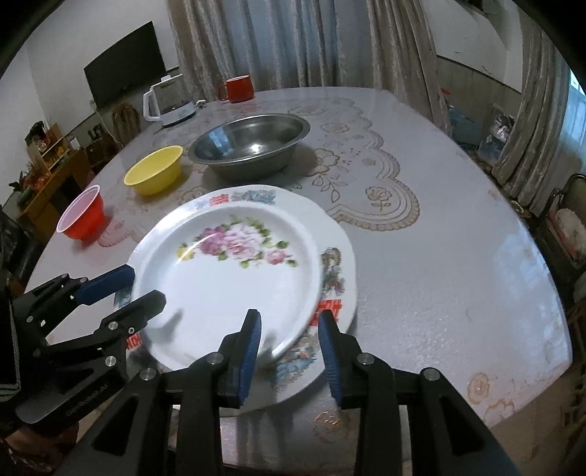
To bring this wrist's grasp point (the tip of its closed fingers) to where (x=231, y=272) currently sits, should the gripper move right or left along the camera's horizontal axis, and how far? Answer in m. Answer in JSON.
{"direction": "left", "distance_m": 0.046}

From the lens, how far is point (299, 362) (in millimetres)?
119

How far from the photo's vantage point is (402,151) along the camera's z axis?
315 millimetres

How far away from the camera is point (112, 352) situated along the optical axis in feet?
0.285

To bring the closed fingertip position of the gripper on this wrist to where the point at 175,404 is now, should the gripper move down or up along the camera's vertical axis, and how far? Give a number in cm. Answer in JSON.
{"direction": "down", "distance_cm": 1.8}

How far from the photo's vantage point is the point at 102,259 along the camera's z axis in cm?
24.3

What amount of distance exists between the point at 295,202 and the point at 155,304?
142 millimetres

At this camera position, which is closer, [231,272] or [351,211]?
[231,272]

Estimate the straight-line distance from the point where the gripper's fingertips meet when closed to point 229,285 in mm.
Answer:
61

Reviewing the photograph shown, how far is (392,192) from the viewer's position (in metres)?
0.251

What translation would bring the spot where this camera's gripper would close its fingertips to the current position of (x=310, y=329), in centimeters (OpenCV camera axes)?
(1.3, 0.9, 0.3)

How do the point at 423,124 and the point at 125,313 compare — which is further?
the point at 423,124

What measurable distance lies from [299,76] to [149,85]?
1.412 m

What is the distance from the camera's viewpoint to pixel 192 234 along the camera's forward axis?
197 millimetres

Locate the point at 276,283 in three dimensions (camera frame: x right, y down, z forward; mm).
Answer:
(-8, 21, 162)

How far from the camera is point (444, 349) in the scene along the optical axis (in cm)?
13.7

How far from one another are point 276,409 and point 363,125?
0.483 meters

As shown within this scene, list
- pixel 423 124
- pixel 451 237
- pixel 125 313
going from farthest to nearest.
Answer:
1. pixel 423 124
2. pixel 451 237
3. pixel 125 313

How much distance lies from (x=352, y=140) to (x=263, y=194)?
0.794 ft

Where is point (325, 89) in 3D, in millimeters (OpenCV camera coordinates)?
(132, -579, 621)

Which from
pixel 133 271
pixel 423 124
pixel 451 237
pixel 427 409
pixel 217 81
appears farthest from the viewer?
pixel 217 81

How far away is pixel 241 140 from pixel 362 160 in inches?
7.77

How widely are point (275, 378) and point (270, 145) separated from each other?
1.086ft

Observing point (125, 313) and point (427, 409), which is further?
point (125, 313)

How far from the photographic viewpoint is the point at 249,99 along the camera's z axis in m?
0.618

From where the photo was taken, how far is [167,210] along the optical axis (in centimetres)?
28.2

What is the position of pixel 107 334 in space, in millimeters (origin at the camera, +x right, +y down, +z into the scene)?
(-103, 45, 92)
